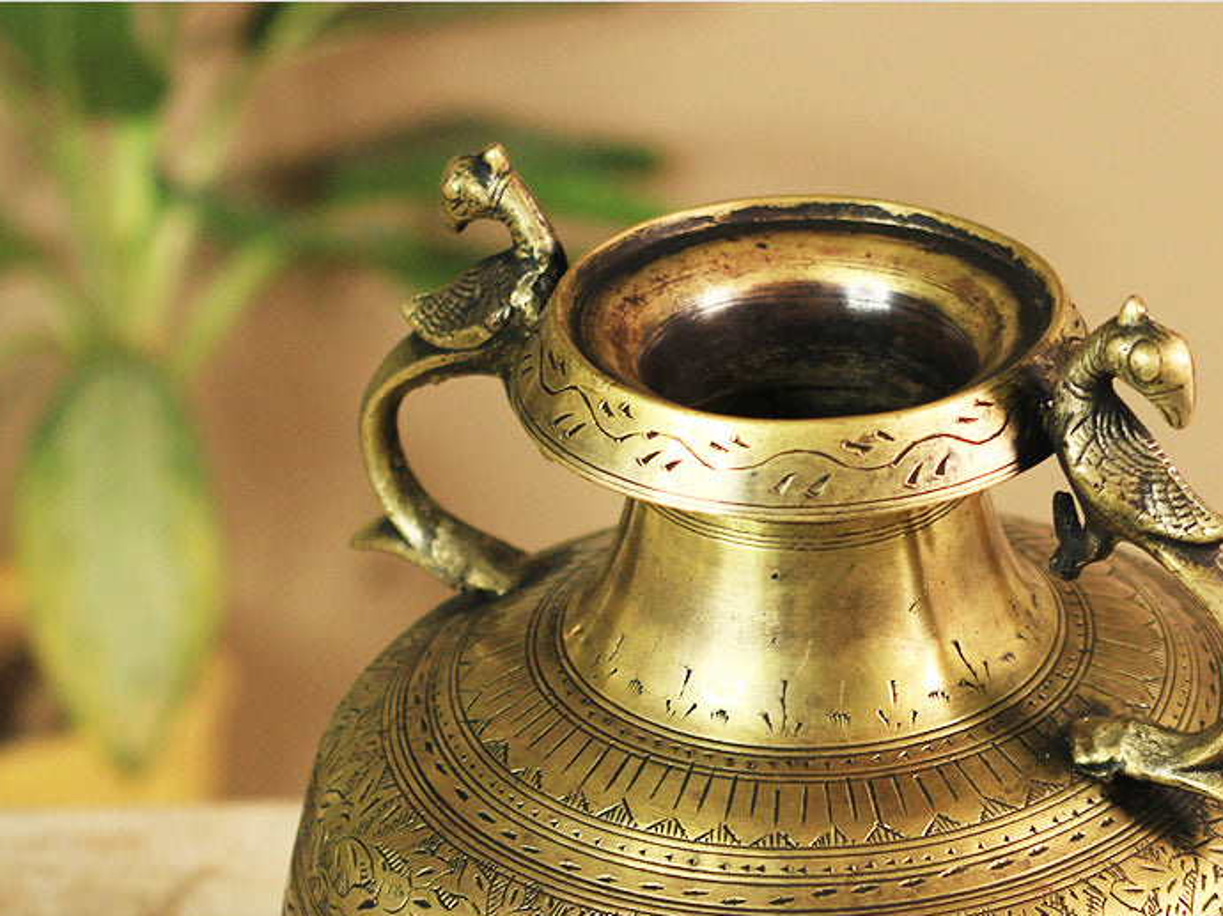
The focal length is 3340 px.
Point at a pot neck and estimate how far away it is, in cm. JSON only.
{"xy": [812, 626], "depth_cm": 64.7}
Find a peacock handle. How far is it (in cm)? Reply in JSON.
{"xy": [1172, 537], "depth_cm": 62.0}
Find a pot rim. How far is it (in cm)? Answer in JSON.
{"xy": [775, 302], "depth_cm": 68.3}
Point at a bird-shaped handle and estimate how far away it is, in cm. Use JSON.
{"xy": [447, 353], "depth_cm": 67.7}
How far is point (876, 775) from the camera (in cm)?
64.5
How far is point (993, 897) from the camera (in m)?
0.634
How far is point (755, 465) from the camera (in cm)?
61.1
